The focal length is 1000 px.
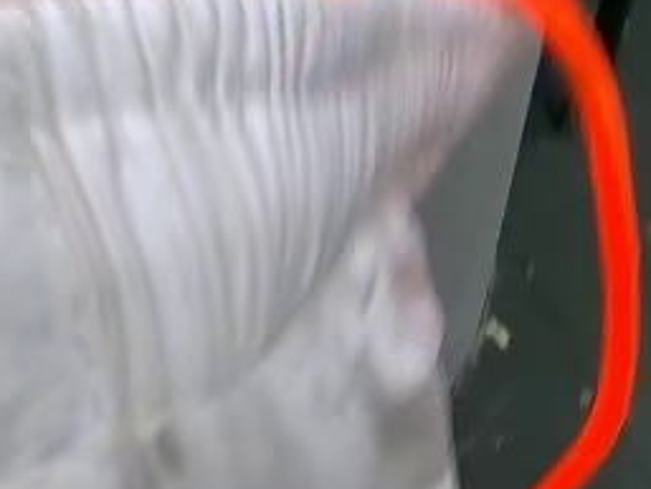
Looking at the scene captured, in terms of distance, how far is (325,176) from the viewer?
0.085 metres

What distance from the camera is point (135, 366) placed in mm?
76

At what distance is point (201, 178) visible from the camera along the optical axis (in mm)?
76

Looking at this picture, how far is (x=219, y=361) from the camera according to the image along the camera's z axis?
8.0 cm

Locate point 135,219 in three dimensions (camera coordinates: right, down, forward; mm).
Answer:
(-14, -2, 74)

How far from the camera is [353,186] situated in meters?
0.088

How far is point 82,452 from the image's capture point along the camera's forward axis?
0.075 meters

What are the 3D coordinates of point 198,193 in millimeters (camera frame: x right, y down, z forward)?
(-9, -4, 76)

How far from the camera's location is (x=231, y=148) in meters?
0.078

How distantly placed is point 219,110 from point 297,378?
0.024 m

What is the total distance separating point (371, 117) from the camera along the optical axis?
8.8 centimetres

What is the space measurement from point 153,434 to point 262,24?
0.033 meters

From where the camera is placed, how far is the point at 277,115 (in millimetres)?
80

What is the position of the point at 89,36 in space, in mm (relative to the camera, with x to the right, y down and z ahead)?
(-16, -15, 71)
